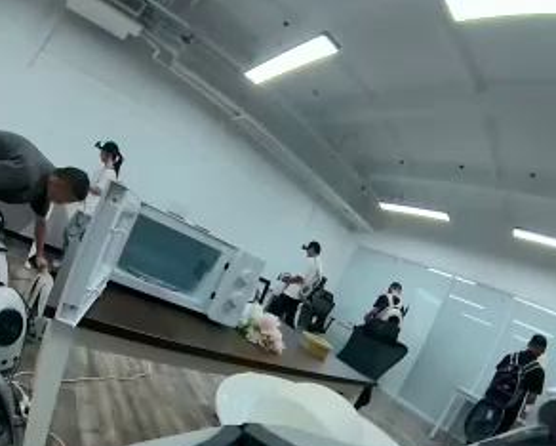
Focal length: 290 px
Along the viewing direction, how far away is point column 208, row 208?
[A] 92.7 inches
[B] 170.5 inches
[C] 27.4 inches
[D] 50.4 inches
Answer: [B] 170.5 inches
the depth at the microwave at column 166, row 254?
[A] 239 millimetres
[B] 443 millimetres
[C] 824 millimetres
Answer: [C] 824 millimetres
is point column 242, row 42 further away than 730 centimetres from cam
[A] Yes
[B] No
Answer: [B] No
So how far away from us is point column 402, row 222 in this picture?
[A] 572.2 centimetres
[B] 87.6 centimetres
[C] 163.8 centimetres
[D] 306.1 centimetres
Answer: [A] 572.2 centimetres
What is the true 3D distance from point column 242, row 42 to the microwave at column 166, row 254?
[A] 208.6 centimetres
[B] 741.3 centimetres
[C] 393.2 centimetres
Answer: [C] 393.2 centimetres
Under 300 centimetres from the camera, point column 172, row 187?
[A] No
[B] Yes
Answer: [A] No
